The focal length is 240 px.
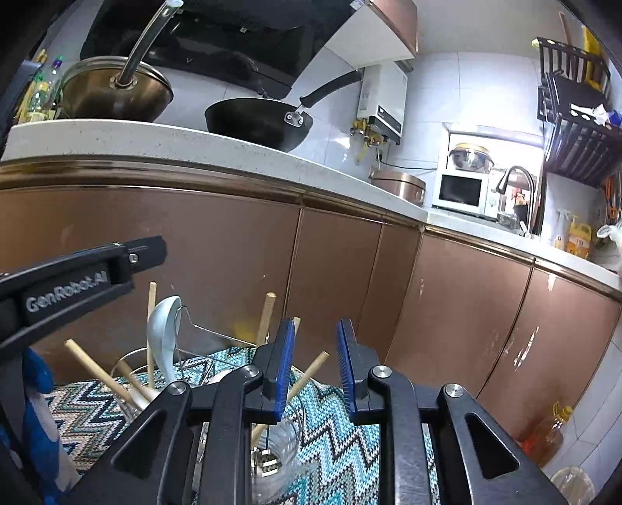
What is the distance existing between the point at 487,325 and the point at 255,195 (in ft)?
2.715

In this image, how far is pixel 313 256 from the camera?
0.481 metres

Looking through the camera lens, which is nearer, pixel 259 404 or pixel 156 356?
pixel 259 404

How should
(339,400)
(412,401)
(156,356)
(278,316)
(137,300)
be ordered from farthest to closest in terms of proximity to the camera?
(278,316) → (339,400) → (137,300) → (156,356) → (412,401)

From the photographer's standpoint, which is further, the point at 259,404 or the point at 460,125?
the point at 460,125

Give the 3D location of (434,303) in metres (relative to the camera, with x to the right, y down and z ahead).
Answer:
(0.444, 0.148, 0.821)

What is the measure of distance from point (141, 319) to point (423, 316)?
0.893 meters

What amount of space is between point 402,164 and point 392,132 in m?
0.245

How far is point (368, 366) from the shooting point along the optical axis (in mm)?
86

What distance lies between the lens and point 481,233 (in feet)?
2.230

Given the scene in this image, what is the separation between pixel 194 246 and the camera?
306 mm

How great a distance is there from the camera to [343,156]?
124.1 centimetres

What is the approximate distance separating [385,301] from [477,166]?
103.1 cm

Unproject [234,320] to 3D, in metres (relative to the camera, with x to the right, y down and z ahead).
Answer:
(-0.142, 0.096, 0.389)

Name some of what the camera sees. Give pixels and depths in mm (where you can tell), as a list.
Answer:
- zigzag-patterned cloth [342, 435]: 250 mm
- blue spoon [163, 334]: 137 mm
- clear glass jar [272, 462]
- oil bottle [548, 431]

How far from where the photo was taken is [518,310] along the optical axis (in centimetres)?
58.3

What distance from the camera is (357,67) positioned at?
105.9 cm

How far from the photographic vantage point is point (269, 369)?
0.276ft
